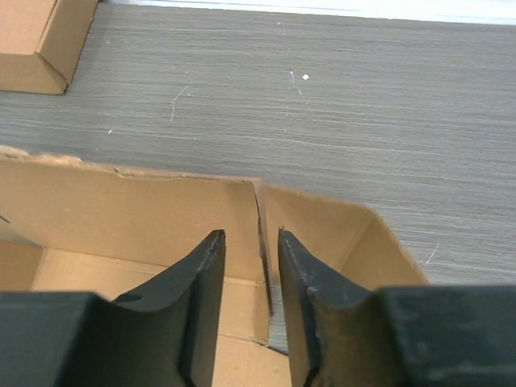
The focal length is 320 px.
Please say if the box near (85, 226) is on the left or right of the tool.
left
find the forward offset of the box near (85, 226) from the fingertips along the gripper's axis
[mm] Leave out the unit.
73
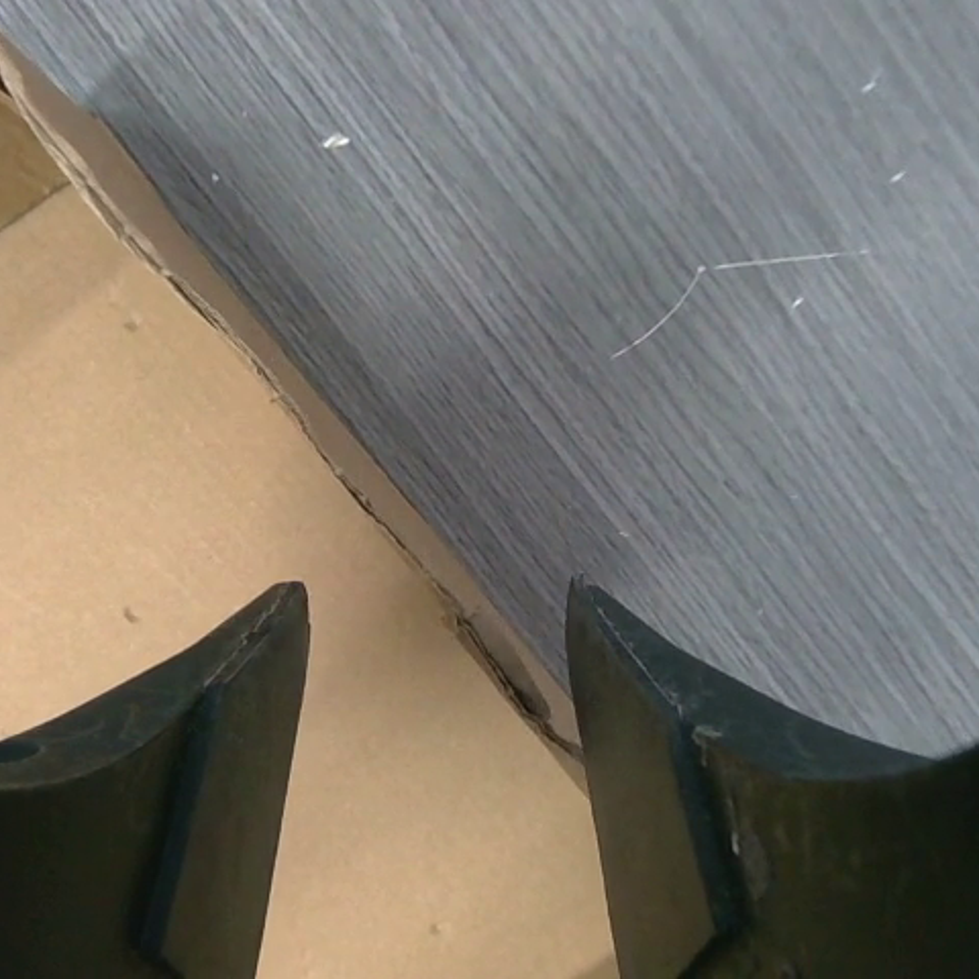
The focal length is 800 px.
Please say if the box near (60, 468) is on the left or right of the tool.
left
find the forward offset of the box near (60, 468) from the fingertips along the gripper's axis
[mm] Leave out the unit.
44
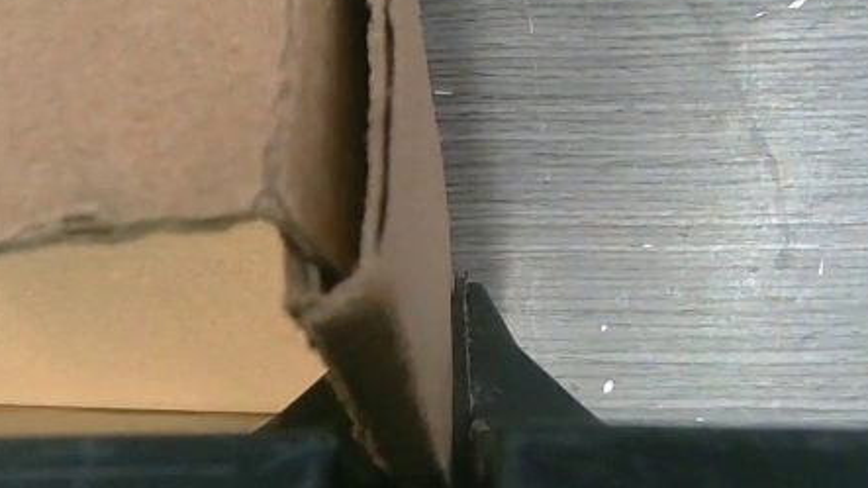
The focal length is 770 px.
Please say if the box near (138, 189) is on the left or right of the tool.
left
